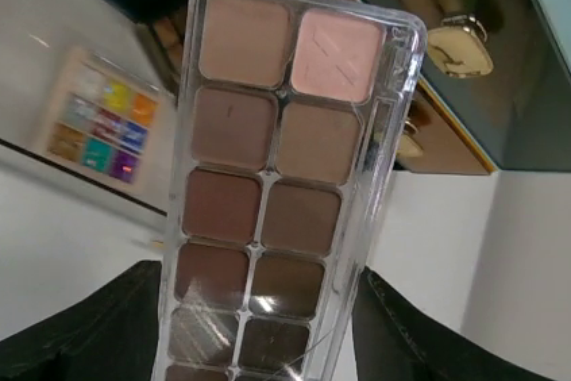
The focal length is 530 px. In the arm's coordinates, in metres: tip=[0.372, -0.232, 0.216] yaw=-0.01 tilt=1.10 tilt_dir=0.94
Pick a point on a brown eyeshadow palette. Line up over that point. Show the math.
Brown eyeshadow palette: pixel (298, 80)
Where the gripper would land: (255, 279)
Error right in the picture: about -0.011 m, after correcting for the viewing angle (in raw pixels, the point is right of the landing spot)
Error up in the picture: about 0.050 m
Picture right, in the arm's axes = (cos(yaw), sin(yaw)) = (cos(-0.01), sin(-0.01)) = (1.000, -0.010)
Picture up, in the arm's axes = (-sin(yaw), cos(yaw)) = (0.010, 1.000)
Move = error right * picture right + error up * picture up = -0.011 * (1.000, -0.010) + 0.050 * (0.010, 1.000) = (-0.010, 0.050) m
Goal = tip + move = (0.372, -0.232) + (-0.010, 0.050) = (0.362, -0.182) m
Length of the move = sqrt((-0.010)^2 + 0.050^2) = 0.051 m
Lined up before moving (within 0.02 m)? 0.051 >= 0.02, so no
